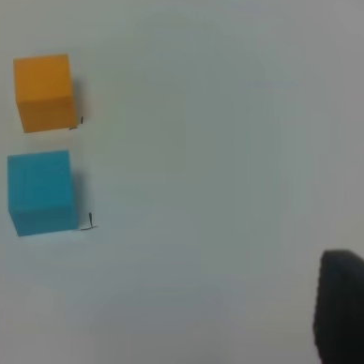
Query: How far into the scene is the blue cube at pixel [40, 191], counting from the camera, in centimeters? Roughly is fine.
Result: Approximately 36 cm.
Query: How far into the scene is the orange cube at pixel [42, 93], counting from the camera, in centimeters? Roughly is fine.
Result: Approximately 40 cm.
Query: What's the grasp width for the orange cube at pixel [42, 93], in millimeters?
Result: I'd say 41 mm.
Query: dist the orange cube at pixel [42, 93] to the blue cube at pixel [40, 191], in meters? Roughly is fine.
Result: Roughly 0.08 m.
